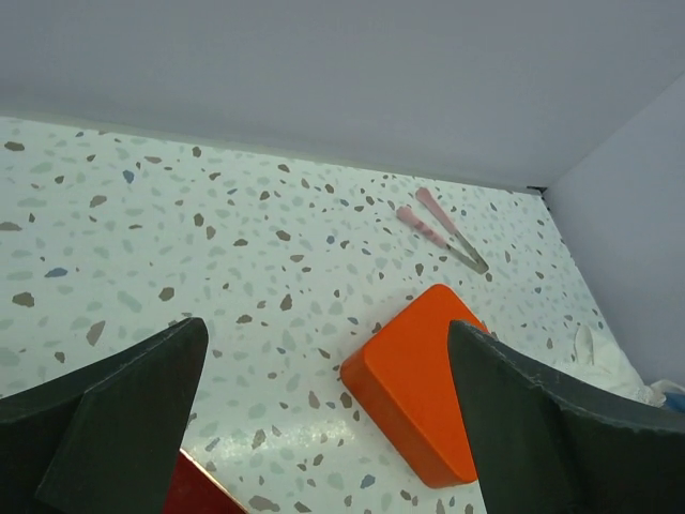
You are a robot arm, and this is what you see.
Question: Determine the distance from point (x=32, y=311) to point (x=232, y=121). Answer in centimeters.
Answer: 35.7

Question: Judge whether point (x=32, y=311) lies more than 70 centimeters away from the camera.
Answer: No

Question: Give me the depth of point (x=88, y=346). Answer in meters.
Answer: 0.410

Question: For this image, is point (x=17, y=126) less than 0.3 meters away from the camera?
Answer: No

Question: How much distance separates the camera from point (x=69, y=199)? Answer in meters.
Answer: 0.481

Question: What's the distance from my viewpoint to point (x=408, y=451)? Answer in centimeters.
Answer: 46.6

